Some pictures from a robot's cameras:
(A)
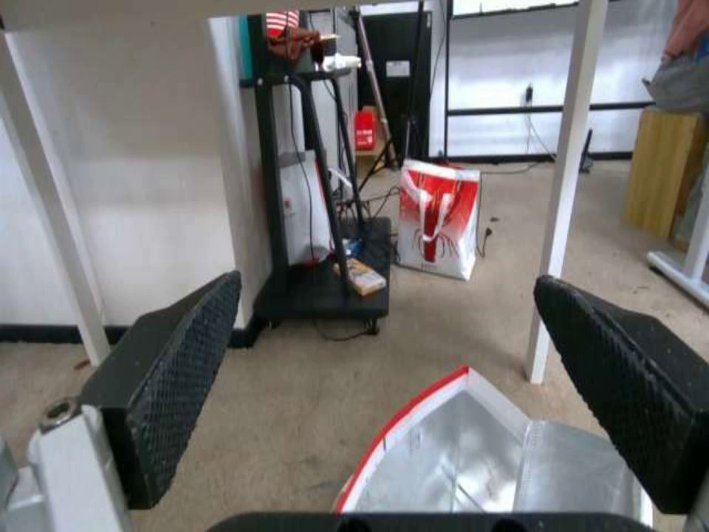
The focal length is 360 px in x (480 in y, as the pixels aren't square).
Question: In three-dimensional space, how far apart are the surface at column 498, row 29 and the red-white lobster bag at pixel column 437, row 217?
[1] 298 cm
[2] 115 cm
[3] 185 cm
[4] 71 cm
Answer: 3

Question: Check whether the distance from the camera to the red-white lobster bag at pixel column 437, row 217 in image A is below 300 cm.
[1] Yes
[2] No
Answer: 1

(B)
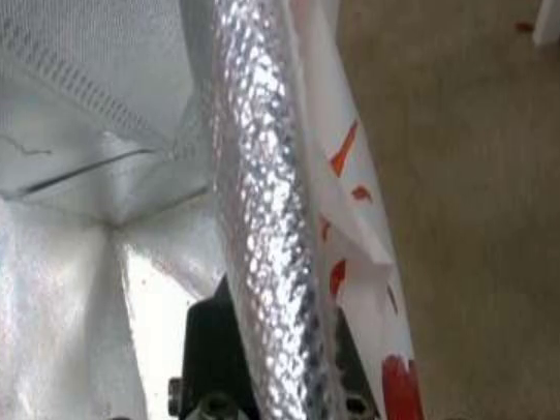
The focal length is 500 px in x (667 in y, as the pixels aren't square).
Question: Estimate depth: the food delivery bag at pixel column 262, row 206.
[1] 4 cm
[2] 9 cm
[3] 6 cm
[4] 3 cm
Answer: 2

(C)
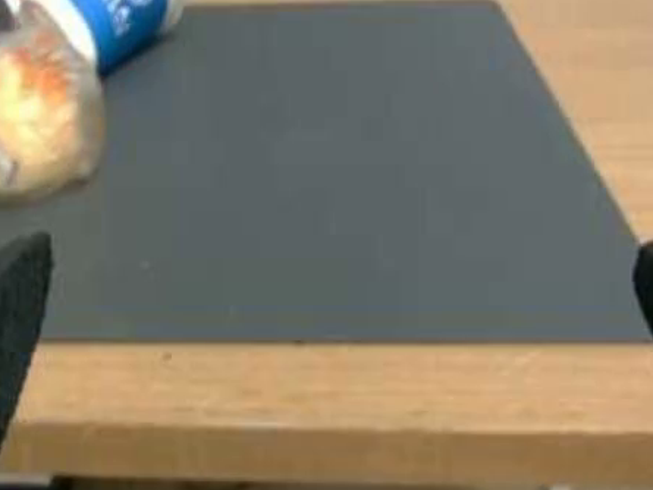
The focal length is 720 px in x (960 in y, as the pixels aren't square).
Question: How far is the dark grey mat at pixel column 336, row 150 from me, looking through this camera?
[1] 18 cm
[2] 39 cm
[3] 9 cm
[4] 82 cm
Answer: 2

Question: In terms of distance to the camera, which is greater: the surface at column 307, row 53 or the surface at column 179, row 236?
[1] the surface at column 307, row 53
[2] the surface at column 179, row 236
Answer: 1

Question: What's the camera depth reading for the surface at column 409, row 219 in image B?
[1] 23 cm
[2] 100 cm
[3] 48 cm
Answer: 2

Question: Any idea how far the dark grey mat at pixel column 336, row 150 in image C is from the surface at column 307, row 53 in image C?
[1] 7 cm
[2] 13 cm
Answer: 2

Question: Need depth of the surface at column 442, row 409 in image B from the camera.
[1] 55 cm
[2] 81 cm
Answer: 2

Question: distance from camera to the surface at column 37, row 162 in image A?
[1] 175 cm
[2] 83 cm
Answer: 2

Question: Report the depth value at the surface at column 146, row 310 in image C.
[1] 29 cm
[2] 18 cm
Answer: 1

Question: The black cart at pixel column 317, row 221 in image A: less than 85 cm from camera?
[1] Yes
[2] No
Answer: 2

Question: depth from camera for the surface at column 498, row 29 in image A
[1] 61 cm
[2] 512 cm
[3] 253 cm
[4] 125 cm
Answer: 3

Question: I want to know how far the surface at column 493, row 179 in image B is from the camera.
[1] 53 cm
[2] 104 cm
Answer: 2

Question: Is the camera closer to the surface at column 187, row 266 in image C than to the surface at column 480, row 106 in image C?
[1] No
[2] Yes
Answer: 2

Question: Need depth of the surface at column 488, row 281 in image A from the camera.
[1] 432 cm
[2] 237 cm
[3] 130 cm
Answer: 3

